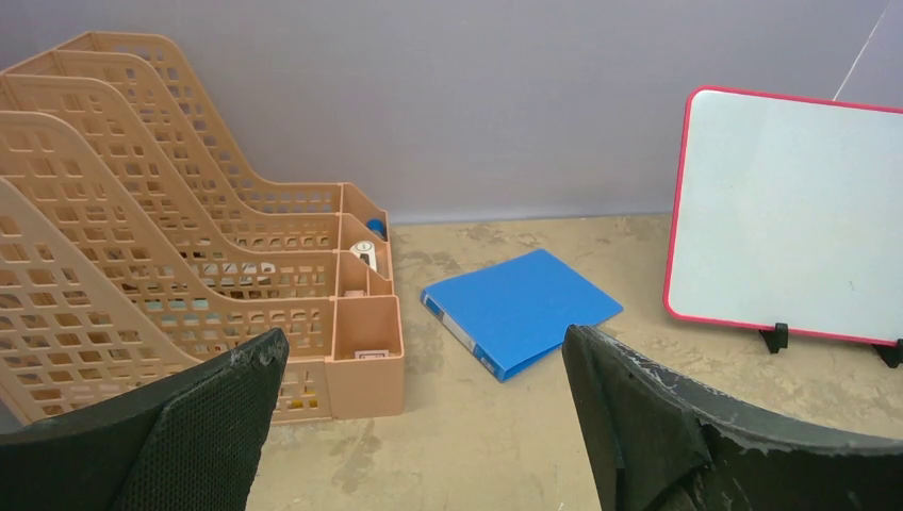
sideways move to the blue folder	7.3 cm right
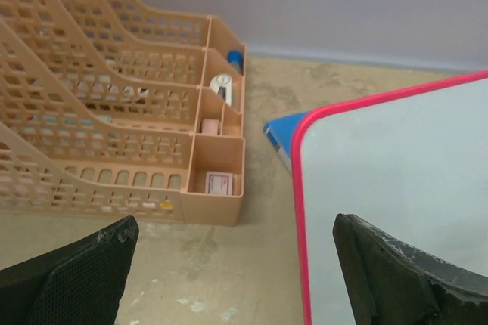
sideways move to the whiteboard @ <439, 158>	15.5 cm right
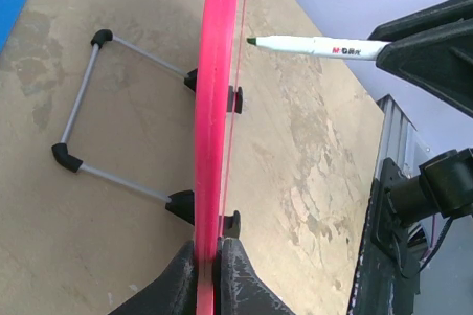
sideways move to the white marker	4.9 cm right
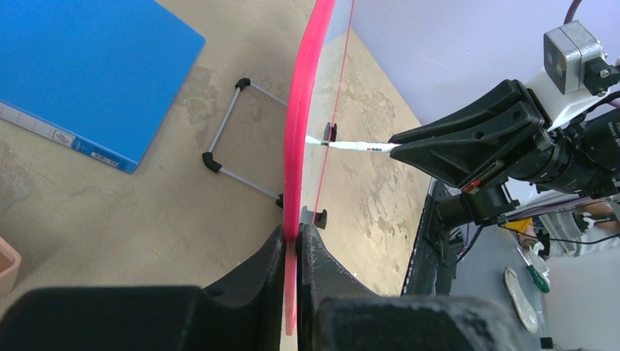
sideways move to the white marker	8.1 cm right
